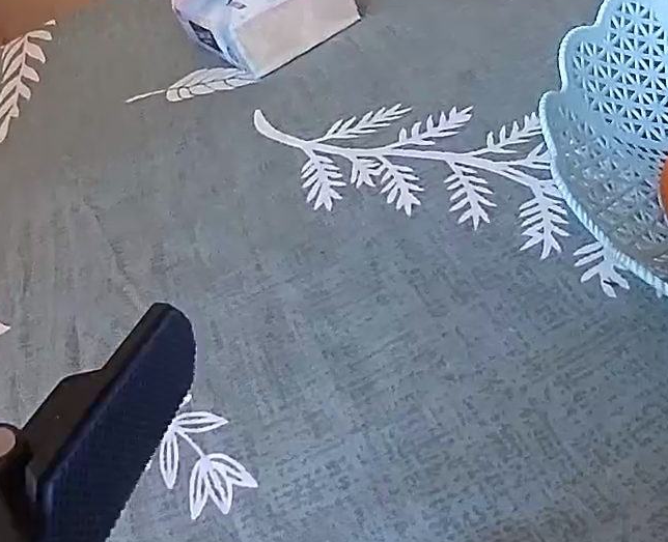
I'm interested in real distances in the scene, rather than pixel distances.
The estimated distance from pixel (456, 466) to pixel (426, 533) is 2.4 centimetres.
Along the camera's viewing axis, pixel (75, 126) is 43.9 centimetres out.
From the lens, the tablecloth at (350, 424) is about 21.9 centimetres away.
